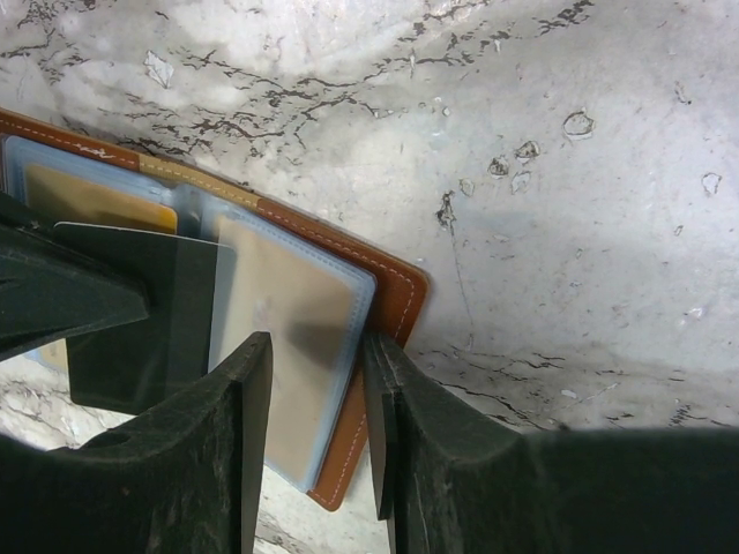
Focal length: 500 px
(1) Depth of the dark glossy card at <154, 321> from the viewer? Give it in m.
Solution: 0.166 m
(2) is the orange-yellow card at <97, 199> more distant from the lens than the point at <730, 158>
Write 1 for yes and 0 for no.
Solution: 1
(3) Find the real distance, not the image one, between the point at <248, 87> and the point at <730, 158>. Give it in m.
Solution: 0.116 m
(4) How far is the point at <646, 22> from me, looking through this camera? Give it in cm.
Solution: 9.9 cm
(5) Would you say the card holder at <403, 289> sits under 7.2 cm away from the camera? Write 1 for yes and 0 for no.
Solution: 0
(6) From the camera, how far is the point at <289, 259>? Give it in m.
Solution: 0.149 m
